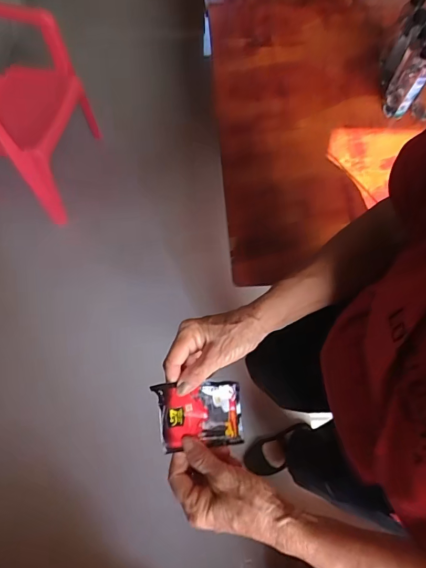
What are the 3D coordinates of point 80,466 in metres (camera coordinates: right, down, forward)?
(-0.528, 0.724, 1.565)

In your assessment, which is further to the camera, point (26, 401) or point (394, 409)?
point (26, 401)

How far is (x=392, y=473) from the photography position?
0.34m

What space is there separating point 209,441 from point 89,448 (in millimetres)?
1389

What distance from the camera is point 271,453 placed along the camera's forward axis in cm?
111.7

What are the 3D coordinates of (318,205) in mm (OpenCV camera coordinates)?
(232, -173, 859)

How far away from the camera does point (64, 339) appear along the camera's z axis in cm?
165.8

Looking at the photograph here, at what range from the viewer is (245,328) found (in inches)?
15.83

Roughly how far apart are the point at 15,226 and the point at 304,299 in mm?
1344

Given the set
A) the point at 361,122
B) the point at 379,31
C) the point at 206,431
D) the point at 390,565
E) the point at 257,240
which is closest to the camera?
the point at 390,565

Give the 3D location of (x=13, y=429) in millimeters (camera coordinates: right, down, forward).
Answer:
(-757, 549, 1488)

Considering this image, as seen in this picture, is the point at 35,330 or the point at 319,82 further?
the point at 35,330

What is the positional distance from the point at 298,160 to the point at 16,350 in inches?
50.35

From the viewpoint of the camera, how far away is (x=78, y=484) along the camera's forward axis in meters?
1.53

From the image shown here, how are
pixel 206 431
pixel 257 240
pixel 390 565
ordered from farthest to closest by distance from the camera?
pixel 257 240 → pixel 206 431 → pixel 390 565

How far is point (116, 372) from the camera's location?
1.75m

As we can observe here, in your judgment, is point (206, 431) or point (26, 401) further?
point (26, 401)

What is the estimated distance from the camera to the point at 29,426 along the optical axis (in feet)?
4.98

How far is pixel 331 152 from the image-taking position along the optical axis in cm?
92.8

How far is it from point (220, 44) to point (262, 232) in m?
0.61

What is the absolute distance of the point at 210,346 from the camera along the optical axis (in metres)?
0.40

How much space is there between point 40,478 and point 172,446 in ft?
4.51

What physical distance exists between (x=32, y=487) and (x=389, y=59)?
5.958 feet
